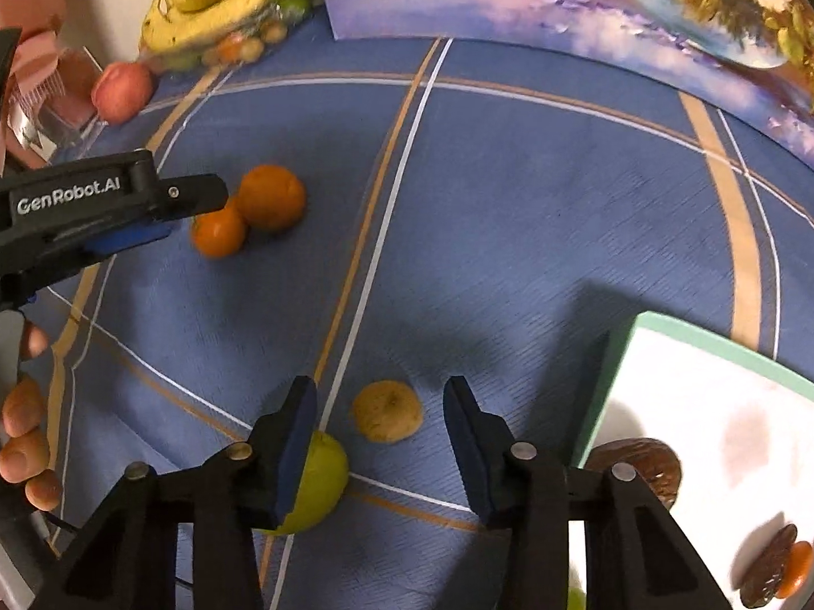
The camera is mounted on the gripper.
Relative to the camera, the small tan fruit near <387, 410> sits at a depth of 122 mm.
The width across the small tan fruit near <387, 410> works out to 26 mm.
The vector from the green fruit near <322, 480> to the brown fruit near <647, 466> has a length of 117 mm.
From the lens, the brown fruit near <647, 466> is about 84 mm away.
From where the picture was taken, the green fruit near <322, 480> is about 110 mm away.
